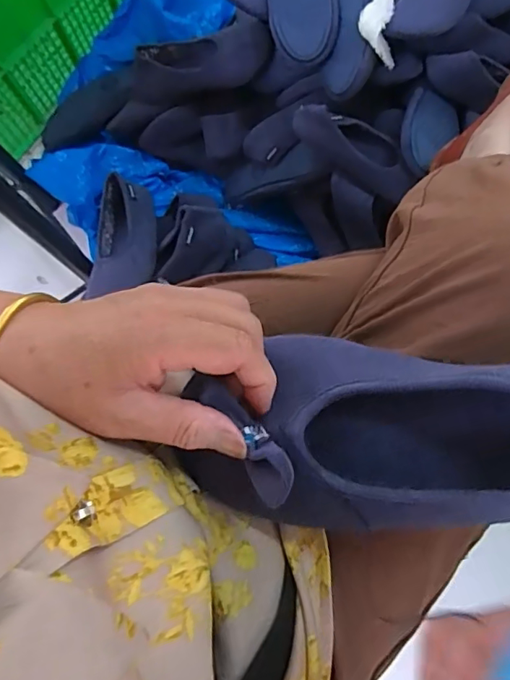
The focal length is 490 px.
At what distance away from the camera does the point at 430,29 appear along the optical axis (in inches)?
25.57

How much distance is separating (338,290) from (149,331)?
182 millimetres

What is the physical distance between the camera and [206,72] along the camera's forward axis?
2.769ft

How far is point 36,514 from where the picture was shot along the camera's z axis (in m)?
0.188

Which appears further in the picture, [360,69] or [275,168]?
[275,168]

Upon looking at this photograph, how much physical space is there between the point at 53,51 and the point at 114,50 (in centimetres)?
11.8

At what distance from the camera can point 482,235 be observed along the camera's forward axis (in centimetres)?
28.3

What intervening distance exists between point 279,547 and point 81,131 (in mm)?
948

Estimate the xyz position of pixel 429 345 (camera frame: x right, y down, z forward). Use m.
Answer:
(0.106, 0.002, 0.278)

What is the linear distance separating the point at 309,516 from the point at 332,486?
34 millimetres

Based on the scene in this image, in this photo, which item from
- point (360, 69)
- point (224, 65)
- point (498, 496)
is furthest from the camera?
point (224, 65)

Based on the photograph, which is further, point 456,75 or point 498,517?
point 456,75

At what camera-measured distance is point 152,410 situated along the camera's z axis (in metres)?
0.242

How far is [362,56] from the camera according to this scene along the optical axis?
68.4 centimetres

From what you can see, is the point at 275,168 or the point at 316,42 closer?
the point at 316,42

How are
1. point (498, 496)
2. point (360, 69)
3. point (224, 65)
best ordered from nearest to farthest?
point (498, 496), point (360, 69), point (224, 65)

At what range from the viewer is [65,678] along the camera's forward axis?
0.550 feet

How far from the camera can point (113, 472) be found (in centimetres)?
24.3

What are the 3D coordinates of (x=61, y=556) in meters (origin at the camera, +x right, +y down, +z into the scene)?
(-0.063, 0.074, 0.187)

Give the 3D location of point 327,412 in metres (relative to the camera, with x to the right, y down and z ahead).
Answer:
(0.042, 0.038, 0.262)

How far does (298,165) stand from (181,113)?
0.258m

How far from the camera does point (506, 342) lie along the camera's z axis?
0.847 feet

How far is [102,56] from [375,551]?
3.471ft
